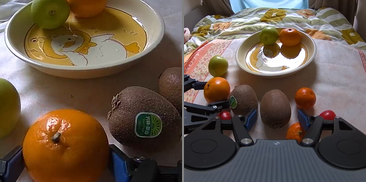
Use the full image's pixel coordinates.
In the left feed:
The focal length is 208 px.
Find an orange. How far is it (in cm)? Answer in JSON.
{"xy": [65, 150], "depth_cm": 11.7}
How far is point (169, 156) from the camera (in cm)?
15.7
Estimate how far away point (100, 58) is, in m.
0.23
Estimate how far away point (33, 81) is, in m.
0.23
